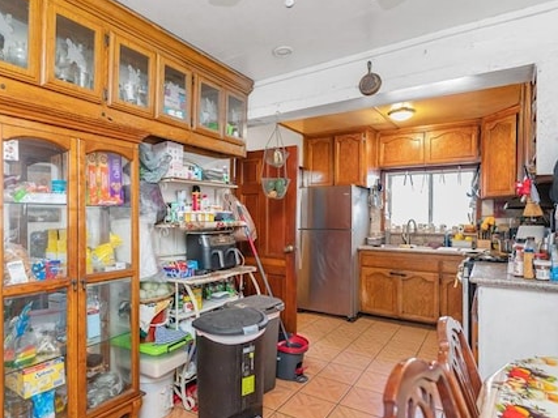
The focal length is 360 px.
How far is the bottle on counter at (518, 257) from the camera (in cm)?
224.7
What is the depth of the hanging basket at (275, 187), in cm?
334.6
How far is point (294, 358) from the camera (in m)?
2.841
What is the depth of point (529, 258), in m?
2.133
